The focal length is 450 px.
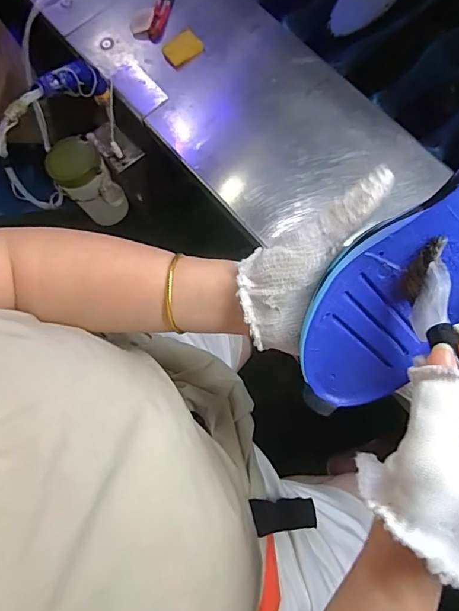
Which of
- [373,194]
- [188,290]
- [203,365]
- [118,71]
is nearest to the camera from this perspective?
[373,194]

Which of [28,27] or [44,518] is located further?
[28,27]

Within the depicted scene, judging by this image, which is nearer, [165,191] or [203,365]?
[203,365]

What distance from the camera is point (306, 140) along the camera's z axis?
58.2 centimetres

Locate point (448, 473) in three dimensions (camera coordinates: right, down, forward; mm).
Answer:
(101, 78, 202)

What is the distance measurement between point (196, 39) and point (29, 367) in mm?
578

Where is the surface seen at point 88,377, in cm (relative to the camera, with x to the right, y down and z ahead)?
(-7.3, 3.8, 24.0)

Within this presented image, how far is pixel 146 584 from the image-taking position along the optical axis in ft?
0.664

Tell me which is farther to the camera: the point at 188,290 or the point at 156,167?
the point at 156,167

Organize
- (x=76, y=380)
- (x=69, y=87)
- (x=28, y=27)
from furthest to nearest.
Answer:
(x=28, y=27), (x=69, y=87), (x=76, y=380)

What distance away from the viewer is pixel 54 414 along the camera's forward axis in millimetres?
205

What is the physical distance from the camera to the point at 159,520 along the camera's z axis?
227 millimetres

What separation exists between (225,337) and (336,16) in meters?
0.515

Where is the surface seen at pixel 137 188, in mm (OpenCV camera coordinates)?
(-144, -186, 724)

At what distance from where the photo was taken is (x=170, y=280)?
1.110 feet

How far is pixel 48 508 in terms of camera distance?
18.5 cm

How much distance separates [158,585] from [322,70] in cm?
62.2

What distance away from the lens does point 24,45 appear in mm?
744

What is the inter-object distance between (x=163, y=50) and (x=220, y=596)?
0.641 m

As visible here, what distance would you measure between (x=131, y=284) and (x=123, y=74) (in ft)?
1.446

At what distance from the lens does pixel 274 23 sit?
634 millimetres

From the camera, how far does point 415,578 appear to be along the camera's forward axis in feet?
0.699

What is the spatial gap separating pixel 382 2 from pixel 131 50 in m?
0.377
